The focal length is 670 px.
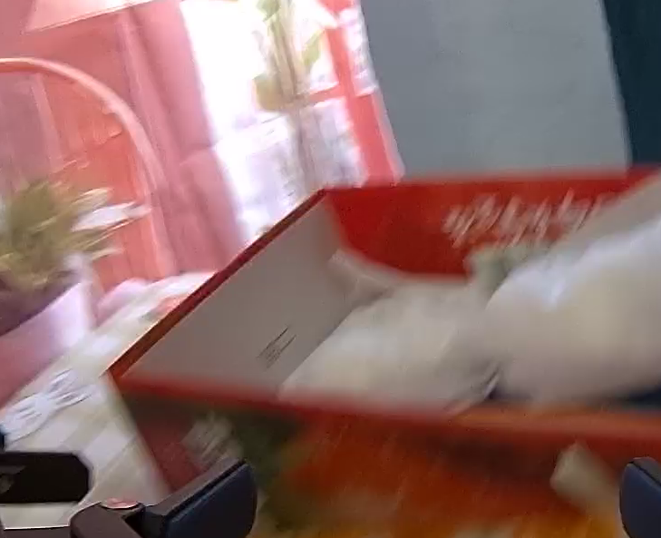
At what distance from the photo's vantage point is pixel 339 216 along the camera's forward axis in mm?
475

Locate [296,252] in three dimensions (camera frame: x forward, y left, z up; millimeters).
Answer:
(441, 22, 11)

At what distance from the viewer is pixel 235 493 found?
117mm

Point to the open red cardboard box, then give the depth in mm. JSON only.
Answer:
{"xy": [560, 436], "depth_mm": 195}

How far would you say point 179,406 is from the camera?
0.286 meters

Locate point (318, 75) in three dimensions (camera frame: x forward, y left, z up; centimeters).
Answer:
(102.0, 2.4, 29.7)

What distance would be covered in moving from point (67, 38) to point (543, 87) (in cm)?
164.8

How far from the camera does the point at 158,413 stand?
29.8cm

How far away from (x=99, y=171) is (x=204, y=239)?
0.602ft

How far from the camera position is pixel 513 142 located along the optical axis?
2073 mm

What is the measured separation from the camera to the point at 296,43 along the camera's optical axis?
3.196 ft

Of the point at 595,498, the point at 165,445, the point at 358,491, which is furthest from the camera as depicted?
the point at 165,445

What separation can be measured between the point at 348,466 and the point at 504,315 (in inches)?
5.09

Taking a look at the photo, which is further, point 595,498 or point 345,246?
point 345,246

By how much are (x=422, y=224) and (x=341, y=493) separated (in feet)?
0.749

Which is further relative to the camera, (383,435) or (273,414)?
(273,414)

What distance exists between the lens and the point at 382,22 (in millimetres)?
2044

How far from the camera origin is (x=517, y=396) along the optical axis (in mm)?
339
